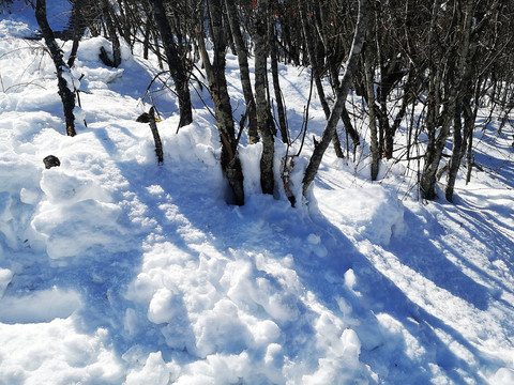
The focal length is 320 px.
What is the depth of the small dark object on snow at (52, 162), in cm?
248.4
